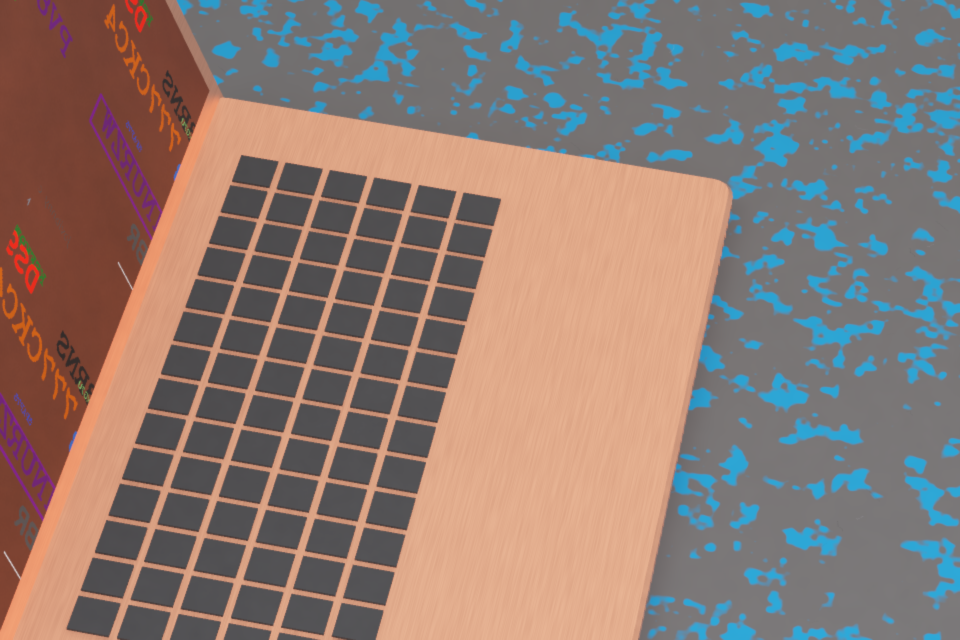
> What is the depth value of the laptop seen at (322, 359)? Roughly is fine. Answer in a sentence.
The estimated depth of the laptop seen at (322, 359) from the camera is 135 cm.
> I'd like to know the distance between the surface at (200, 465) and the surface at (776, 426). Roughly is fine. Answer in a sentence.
As the crow flies, the surface at (200, 465) to the surface at (776, 426) is 23 cm.
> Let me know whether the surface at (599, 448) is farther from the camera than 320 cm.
nope
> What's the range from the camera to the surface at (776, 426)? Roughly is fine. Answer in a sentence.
Seen from the camera, the surface at (776, 426) lies at a depth of 136 cm.
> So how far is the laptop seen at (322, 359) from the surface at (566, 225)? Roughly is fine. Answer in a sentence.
Going straight from the laptop seen at (322, 359) to the surface at (566, 225) covers 13 cm.
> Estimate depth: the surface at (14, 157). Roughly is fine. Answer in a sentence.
The surface at (14, 157) appears at a camera distance of 128 cm.
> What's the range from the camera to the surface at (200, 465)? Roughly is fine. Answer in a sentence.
As far as I can tell, the surface at (200, 465) is 131 cm from the camera.
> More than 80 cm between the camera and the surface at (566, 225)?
yep
